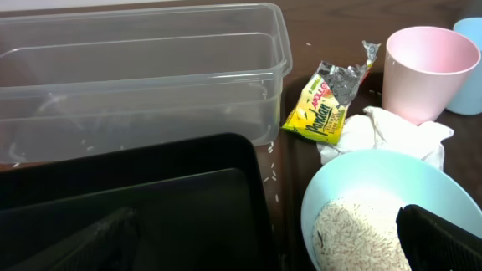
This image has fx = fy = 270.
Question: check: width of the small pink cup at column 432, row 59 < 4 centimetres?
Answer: No.

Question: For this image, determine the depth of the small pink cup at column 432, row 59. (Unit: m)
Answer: The depth is 0.278 metres.

